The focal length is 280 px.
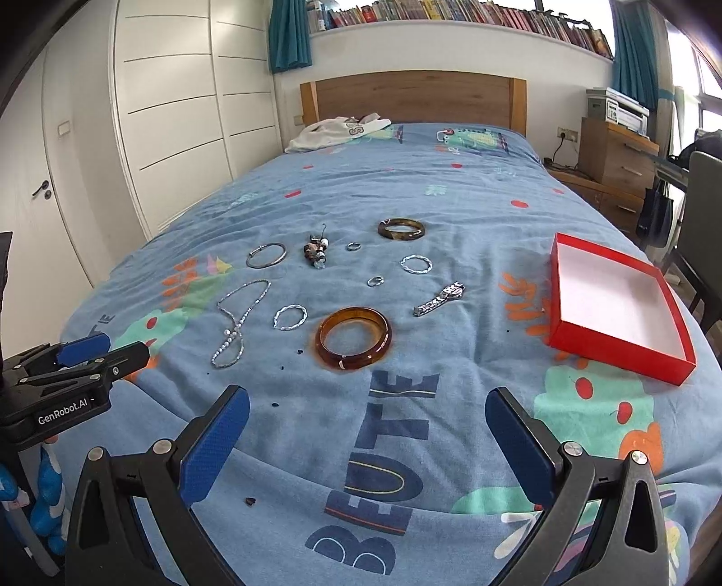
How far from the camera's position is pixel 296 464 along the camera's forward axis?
192 millimetres

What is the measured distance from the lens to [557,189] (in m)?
0.683

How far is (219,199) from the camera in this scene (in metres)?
0.787

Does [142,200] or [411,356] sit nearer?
[411,356]

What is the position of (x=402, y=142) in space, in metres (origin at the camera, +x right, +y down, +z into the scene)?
(0.182, -0.862, 1.263)

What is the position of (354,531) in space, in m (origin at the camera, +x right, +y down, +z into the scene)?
(-0.009, 0.156, 0.148)

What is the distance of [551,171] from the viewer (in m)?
1.237

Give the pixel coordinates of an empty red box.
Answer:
(613, 306)

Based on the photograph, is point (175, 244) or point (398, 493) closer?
point (398, 493)

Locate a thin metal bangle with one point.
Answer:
(266, 254)

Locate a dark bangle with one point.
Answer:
(400, 229)

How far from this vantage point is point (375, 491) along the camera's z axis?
6.89 inches

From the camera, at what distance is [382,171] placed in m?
0.759

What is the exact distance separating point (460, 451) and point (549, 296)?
0.224 meters

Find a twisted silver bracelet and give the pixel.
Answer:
[289, 317]

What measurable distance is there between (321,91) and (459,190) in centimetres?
166.6

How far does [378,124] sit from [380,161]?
0.674 metres

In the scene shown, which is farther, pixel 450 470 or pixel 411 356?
pixel 411 356

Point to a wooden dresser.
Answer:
(618,158)

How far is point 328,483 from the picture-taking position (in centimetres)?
18.2

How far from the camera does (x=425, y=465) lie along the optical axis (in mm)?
182

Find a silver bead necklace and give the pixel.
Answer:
[239,320]

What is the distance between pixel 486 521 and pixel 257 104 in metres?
2.285
